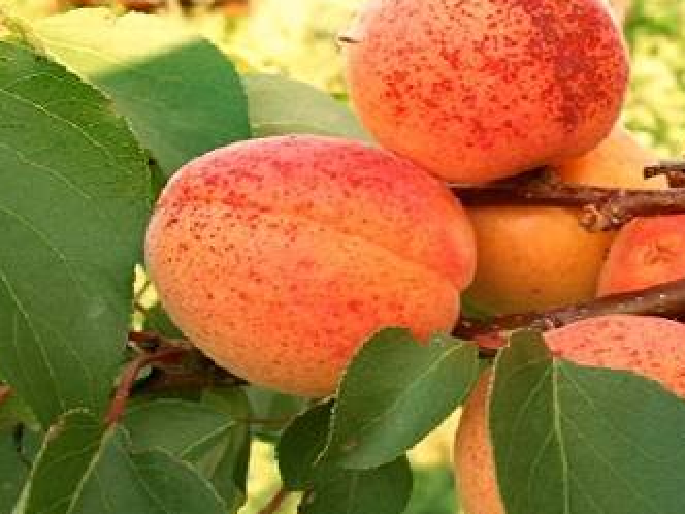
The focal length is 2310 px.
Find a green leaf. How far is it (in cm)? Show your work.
Position in the image: (153, 79)
Endpoints: (50, 17), (248, 137)
Size in pixels = sqrt((248 - 50)^2 + (137 - 17)^2) = 232 px
Real size ≈ 3.9 cm
Distance = focal length * real size / size in pixels = 2310 * 3.9 / 232 = 38.8 cm
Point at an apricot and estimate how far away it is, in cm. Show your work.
Position in the image: (304, 257)
Endpoints: (147, 265), (473, 244)
Size in pixels = sqrt((473 - 147)^2 + (265 - 244)^2) = 327 px
Real size ≈ 4.9 cm
Distance = focal length * real size / size in pixels = 2310 * 4.9 / 327 = 34.6 cm
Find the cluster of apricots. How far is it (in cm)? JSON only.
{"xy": [551, 91], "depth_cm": 35.7}
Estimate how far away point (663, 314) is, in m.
0.355
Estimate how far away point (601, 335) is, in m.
0.341
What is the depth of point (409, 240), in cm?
34.7
